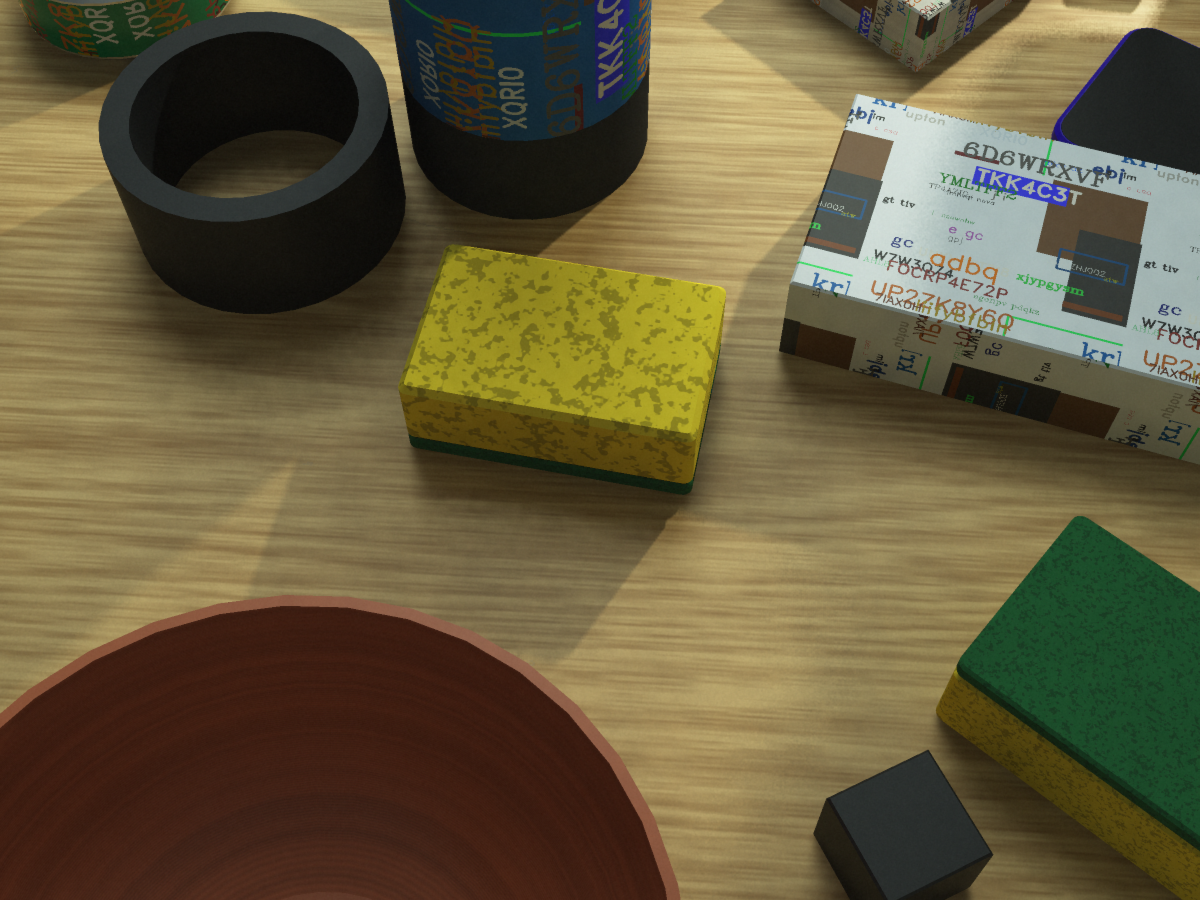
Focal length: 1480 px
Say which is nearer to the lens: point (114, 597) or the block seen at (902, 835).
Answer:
The block seen at (902, 835) is nearer the lens.
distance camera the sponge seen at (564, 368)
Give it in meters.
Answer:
Around 0.453 m.
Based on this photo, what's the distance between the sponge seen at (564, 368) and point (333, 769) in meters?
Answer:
Around 0.138 m, point to point.
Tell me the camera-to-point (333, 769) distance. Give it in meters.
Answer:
That's 0.399 m.
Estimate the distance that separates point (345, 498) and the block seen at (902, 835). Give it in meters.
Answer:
The distance is about 0.200 m.
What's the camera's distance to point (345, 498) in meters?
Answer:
0.469 m or so.
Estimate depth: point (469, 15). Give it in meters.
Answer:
The camera is 0.452 m from point (469, 15).
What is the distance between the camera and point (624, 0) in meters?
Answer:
The depth is 0.465 m.
